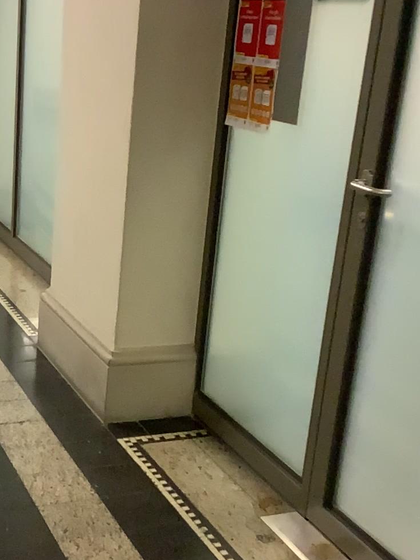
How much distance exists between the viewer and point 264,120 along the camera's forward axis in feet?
9.81

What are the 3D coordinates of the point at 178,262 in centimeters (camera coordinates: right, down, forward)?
(-11, -6, 332)

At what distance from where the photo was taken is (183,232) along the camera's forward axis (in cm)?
329

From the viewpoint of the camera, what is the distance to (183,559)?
2.46 m

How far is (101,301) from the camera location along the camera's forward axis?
3369 millimetres

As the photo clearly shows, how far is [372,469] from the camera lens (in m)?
2.52

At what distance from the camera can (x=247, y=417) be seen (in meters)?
3.13

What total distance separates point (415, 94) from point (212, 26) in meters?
1.02

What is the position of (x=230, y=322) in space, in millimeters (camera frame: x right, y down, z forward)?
(73, 156, 3303)

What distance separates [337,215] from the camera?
2556 mm

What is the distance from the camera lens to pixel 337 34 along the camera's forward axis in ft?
8.55

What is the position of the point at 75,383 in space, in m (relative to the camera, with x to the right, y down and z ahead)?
(-0.52, 0.40, 3.51)

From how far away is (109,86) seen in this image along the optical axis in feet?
10.8
